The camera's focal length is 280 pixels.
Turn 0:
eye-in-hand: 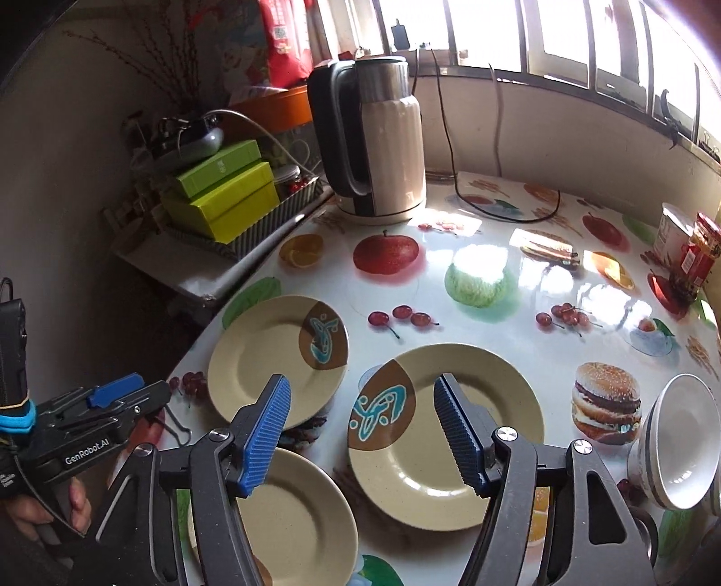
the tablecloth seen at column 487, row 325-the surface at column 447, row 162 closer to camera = tablecloth seen at column 487, row 325
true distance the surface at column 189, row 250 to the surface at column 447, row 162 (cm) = 56
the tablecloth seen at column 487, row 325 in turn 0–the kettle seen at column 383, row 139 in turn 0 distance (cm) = 25
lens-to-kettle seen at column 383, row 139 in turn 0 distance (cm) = 30
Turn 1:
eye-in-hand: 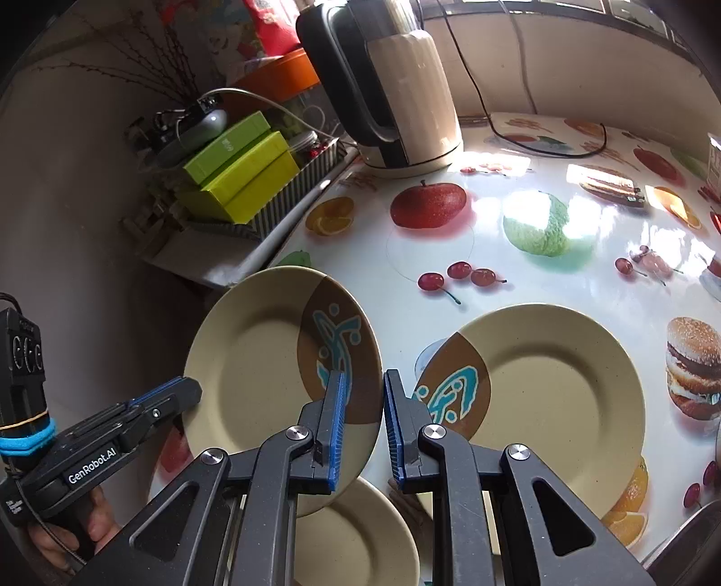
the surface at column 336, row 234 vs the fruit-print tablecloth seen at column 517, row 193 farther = surface at column 336, row 234
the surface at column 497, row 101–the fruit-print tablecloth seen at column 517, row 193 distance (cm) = 31
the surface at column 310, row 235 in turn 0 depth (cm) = 40
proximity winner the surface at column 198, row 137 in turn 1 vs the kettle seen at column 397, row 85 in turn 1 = kettle seen at column 397, row 85 in turn 1
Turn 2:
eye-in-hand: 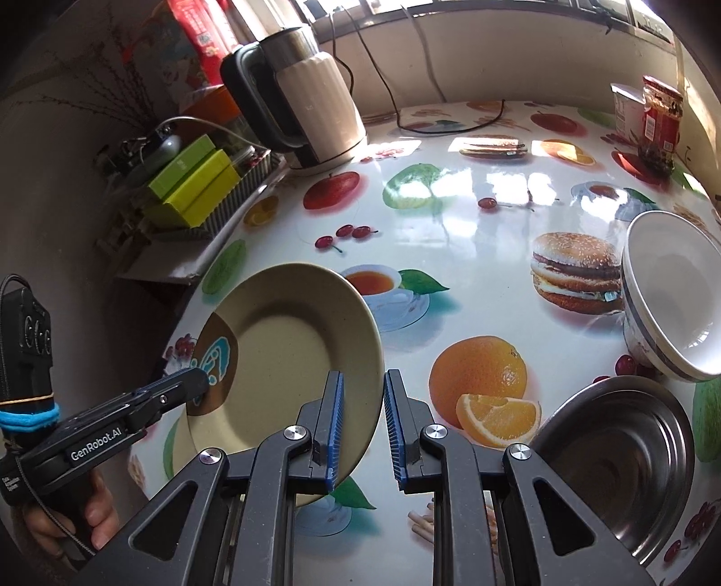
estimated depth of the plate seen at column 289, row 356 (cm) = 15
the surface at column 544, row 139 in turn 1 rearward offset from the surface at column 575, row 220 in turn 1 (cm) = 8
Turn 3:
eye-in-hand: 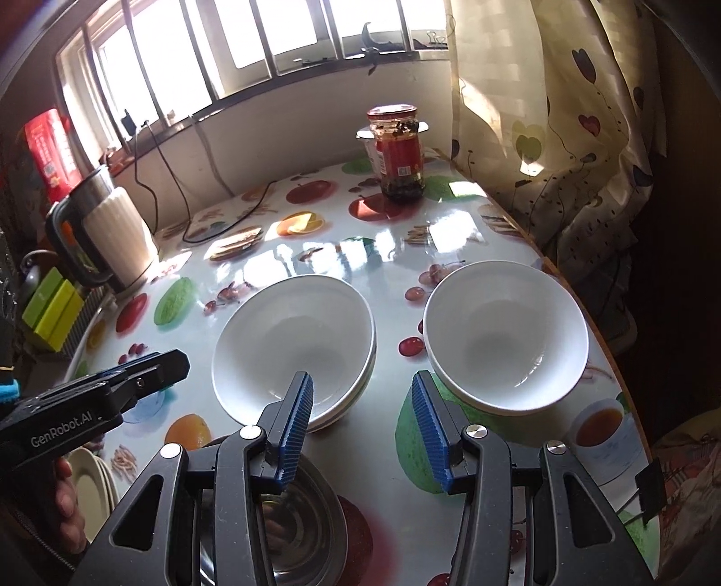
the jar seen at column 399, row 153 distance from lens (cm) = 31
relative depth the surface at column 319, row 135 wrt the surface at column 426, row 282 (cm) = 23
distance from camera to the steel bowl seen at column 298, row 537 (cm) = 14
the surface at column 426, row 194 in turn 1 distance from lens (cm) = 28
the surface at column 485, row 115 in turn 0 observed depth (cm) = 41
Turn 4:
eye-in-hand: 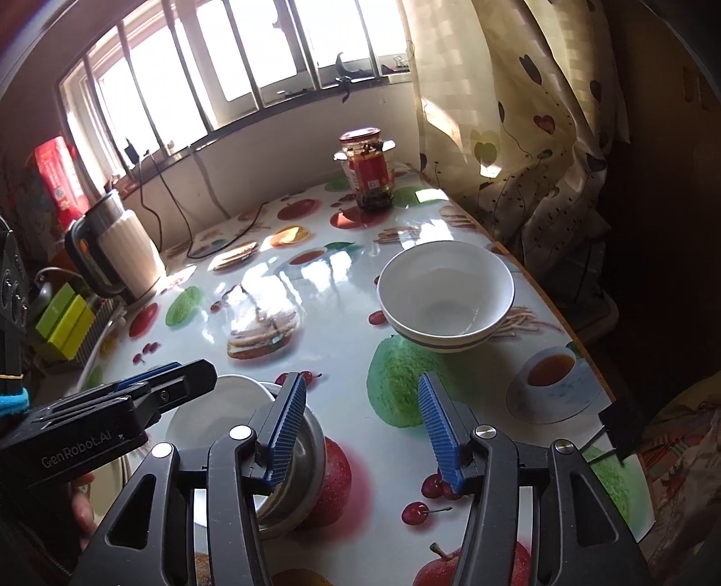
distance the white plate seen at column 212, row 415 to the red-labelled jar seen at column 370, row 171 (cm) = 38
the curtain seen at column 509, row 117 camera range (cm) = 40
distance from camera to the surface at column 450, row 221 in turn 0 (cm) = 37
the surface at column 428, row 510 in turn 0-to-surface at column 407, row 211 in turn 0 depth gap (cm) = 23
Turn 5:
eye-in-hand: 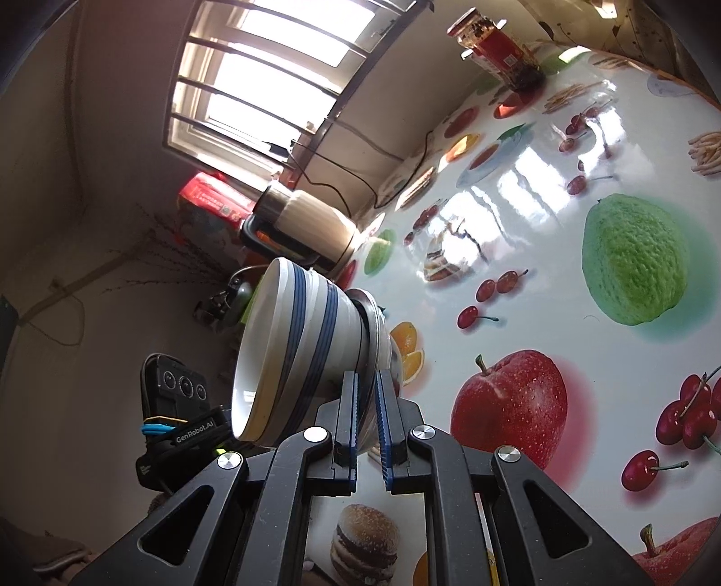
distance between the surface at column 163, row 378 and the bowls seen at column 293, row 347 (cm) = 18
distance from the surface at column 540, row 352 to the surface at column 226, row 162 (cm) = 104
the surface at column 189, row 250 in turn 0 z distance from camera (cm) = 47
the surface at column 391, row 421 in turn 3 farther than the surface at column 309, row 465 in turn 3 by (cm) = 5
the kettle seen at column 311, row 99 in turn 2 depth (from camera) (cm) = 30
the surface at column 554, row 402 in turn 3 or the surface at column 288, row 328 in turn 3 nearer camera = surface at column 554, row 402 in turn 3
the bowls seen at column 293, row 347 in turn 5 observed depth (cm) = 11
